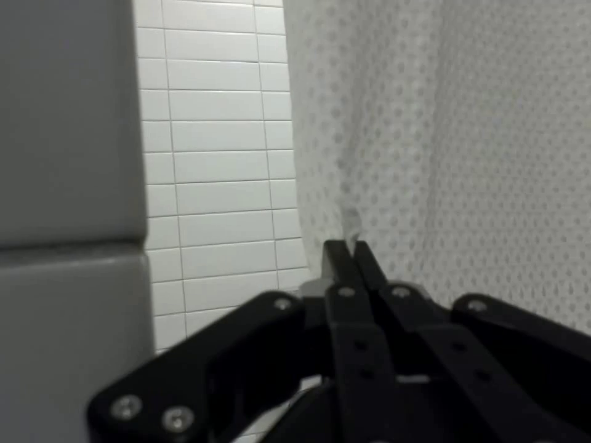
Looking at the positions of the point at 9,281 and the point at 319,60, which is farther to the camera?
the point at 319,60

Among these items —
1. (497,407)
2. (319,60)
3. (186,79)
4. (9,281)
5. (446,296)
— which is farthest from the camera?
(186,79)

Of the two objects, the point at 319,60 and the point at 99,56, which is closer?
the point at 99,56

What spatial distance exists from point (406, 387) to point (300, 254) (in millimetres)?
1110

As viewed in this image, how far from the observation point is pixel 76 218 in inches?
4.11

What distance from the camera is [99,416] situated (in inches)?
3.03

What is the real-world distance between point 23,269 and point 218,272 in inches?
41.06

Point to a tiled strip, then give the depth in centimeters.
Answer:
[220, 166], 115.3 centimeters

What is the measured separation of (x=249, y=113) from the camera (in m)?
1.188

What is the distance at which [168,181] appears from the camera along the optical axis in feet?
3.639

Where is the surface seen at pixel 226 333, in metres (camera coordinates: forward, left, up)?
(0.104, 0.016, -0.026)

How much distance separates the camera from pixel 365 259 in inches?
5.98

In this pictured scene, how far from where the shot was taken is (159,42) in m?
1.126

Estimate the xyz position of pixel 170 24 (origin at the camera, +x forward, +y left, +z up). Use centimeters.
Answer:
(113.7, 32.1, 50.3)

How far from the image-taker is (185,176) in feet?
3.682

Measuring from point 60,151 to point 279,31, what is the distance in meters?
1.237

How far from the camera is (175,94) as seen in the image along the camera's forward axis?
3.705 ft

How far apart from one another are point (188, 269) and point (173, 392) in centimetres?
105.3
